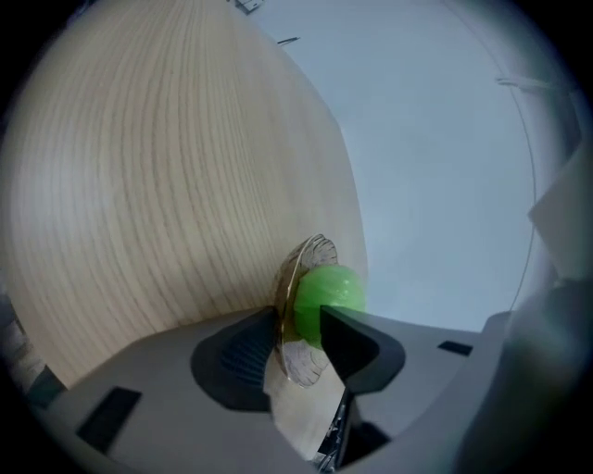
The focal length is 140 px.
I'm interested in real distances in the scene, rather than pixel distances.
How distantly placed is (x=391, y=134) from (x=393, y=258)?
75.6cm

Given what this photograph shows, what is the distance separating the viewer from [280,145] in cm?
13.9

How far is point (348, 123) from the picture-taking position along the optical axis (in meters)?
0.665

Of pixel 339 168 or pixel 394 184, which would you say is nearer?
pixel 339 168

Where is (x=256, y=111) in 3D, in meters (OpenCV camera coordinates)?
(-0.041, -0.124, 0.107)

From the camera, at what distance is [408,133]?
537 millimetres

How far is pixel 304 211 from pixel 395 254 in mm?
898

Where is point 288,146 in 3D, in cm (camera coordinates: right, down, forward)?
(-1.1, -11.1, 15.4)

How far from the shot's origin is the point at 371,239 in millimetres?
853

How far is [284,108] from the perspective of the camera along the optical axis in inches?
6.20

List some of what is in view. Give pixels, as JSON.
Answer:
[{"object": "vegetable", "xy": [325, 290]}, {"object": "dish", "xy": [297, 364]}]

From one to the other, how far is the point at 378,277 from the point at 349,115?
42.56 inches

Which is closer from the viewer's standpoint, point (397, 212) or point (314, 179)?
point (314, 179)

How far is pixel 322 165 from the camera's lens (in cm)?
26.0

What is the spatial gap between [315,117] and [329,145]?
0.089 meters

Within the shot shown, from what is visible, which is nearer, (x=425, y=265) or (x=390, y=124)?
(x=390, y=124)

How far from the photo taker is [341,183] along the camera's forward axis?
1.294ft

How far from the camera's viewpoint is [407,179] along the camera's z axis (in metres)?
0.633
